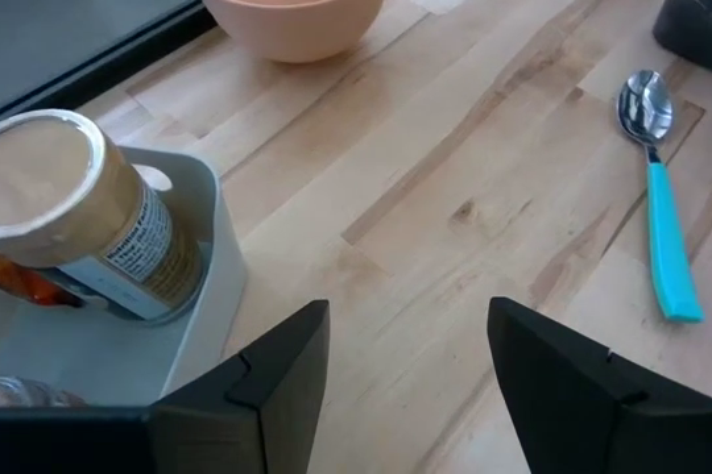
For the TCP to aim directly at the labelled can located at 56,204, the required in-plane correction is 12.1 centimeters left and 1.7 centimeters up.
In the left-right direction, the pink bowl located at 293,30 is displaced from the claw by 6.3 centimeters left.
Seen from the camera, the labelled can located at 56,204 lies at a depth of 14.8 centimeters.
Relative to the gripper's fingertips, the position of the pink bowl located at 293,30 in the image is higher.
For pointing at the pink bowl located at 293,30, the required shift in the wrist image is up.
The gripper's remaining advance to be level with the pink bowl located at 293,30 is 21.6 centimeters.
